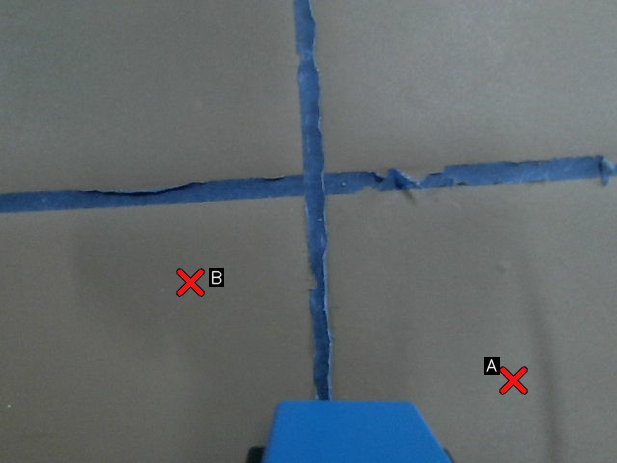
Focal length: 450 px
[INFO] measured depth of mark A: 19.4 cm
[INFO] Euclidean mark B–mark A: 15.2 cm
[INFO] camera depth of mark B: 21.2 cm
